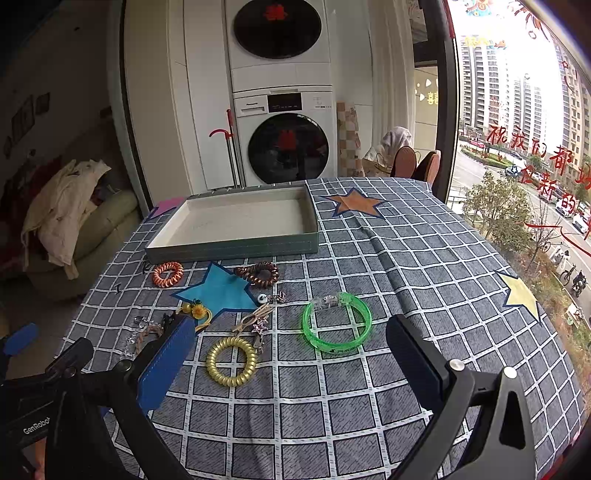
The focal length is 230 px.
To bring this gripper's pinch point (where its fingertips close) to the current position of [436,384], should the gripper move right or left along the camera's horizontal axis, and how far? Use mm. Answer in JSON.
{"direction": "right", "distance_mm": 48}

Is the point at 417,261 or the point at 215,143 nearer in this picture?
the point at 417,261

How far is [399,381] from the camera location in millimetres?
168

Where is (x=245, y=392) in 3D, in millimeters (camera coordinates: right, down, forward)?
(-40, 129, 178)

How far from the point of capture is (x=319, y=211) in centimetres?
45.3

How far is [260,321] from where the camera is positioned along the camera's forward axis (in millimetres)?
237

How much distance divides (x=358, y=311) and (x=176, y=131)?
111.9cm

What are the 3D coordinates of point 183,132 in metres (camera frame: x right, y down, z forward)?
(-0.544, -0.614, 0.959)

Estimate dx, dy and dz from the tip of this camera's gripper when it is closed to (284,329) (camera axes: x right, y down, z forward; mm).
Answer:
(-6, 47, 106)

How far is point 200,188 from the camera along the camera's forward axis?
1268mm

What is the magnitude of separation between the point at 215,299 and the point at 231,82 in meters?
1.29

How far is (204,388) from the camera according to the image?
18.0 cm

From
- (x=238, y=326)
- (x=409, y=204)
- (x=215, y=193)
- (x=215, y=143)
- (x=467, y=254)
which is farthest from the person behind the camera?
(x=215, y=143)

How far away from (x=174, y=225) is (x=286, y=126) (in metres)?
1.04

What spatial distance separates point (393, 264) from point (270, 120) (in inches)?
47.13

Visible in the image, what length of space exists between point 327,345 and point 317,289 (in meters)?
0.09

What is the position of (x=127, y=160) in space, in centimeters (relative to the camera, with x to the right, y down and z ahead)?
(-87.7, -50.1, 93.0)

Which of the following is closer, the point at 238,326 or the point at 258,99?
the point at 238,326

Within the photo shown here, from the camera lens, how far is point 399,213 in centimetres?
42.4

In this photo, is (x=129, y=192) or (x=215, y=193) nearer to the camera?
(x=215, y=193)

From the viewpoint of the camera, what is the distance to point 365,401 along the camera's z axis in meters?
0.16

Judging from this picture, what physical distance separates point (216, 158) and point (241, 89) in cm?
46.6

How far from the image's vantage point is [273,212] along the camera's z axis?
458mm

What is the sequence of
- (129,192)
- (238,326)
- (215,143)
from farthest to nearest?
(215,143), (129,192), (238,326)

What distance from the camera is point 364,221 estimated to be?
1.319 feet

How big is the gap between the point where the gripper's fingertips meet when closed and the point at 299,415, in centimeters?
10.7

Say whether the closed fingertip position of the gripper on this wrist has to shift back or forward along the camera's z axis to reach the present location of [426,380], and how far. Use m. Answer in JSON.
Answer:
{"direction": "back", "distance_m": 0.068}
